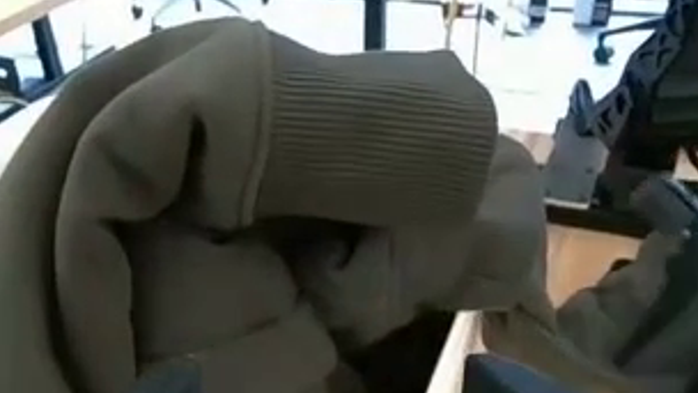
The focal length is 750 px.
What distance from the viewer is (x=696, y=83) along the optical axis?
0.626 m

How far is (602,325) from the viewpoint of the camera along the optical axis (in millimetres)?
499

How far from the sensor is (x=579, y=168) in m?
0.779

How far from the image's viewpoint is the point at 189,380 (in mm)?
92

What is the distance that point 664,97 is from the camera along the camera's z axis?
63.3 centimetres

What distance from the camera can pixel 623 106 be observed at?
676 millimetres

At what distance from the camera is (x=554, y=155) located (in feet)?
2.617

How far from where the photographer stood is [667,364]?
18.67 inches

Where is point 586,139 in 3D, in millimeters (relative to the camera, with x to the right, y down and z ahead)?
(234, -55, 794)

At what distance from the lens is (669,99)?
2.079ft
